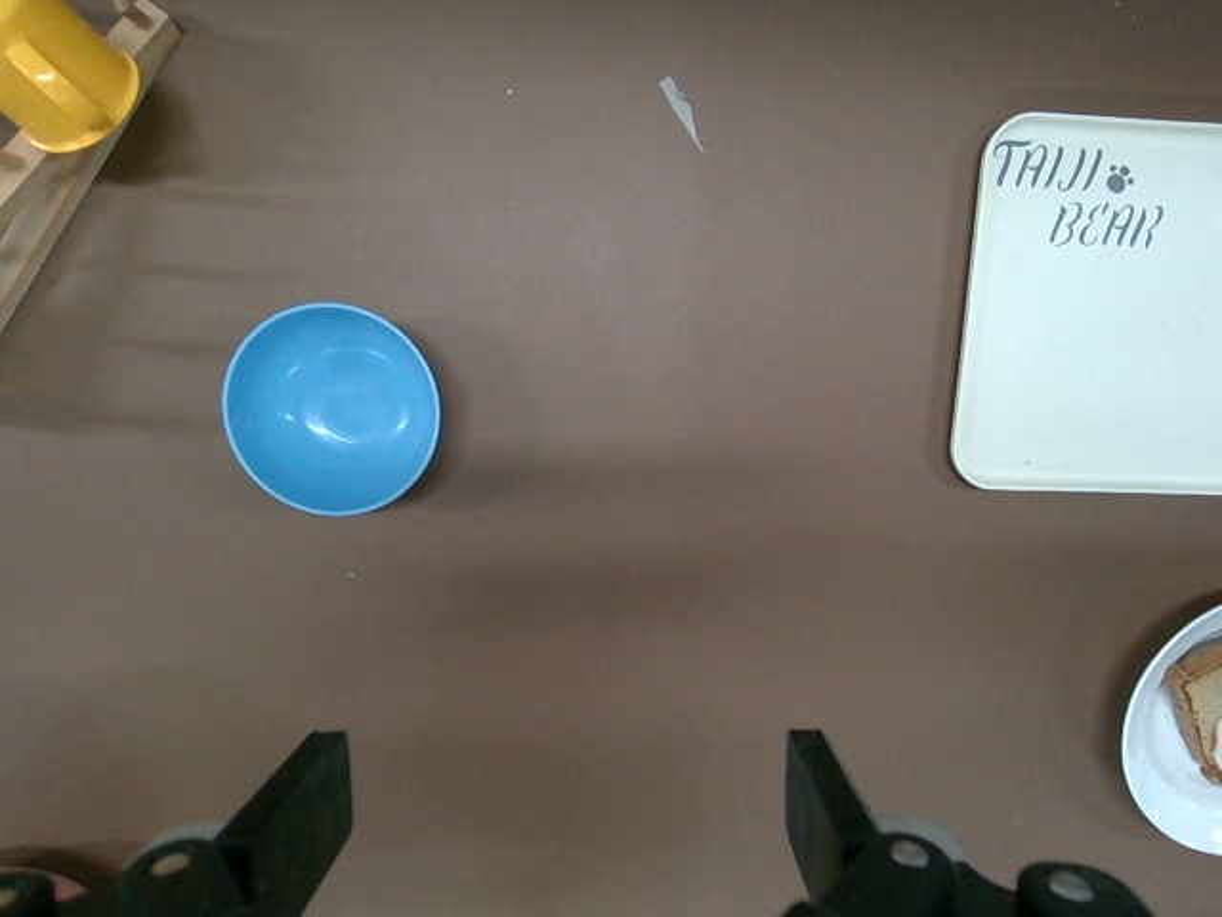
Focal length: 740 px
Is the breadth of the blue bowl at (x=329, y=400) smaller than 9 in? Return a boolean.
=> true
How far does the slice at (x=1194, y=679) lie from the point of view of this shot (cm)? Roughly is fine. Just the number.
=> 55
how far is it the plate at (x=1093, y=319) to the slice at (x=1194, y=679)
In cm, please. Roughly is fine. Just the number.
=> 28
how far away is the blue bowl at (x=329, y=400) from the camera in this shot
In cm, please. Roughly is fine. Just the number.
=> 50
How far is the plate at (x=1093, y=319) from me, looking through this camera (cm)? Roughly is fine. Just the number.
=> 54
